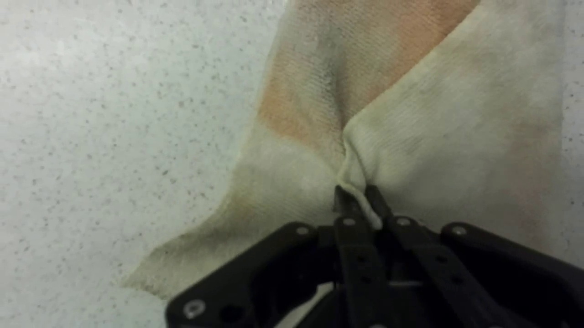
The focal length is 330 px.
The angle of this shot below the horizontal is 82 deg.
